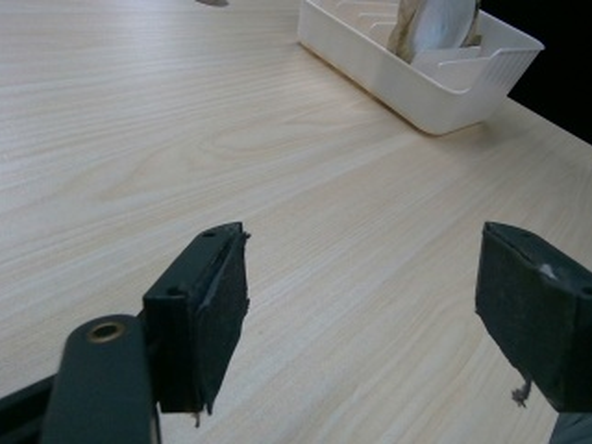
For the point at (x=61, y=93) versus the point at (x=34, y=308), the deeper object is the point at (x=61, y=93).
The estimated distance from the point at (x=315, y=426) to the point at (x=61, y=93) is twenty-seven centimetres.
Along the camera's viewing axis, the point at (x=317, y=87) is thirty-nine centimetres out.
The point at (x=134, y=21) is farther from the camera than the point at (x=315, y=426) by twenty-four centimetres.
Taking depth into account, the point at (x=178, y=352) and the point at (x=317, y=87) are thirty-six centimetres apart.
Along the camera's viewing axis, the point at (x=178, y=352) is seven centimetres out.
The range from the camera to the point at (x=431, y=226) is twenty-eight centimetres.
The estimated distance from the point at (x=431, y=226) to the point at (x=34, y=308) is twenty-three centimetres.
